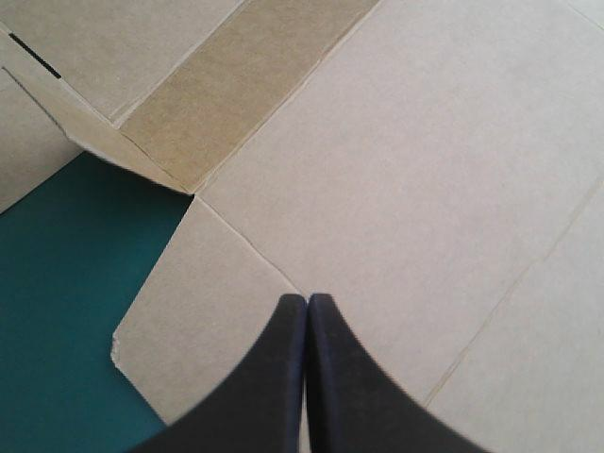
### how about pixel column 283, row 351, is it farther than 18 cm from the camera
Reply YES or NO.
NO

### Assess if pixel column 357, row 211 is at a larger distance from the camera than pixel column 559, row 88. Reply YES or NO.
NO

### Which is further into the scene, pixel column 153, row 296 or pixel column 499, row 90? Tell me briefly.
Looks like pixel column 499, row 90.

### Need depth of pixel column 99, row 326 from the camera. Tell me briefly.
Somewhere near 27.4 cm.

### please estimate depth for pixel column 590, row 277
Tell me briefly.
Pixel column 590, row 277 sits about 29.4 cm away.

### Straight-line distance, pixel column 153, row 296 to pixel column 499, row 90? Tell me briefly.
Just about 29.3 cm.

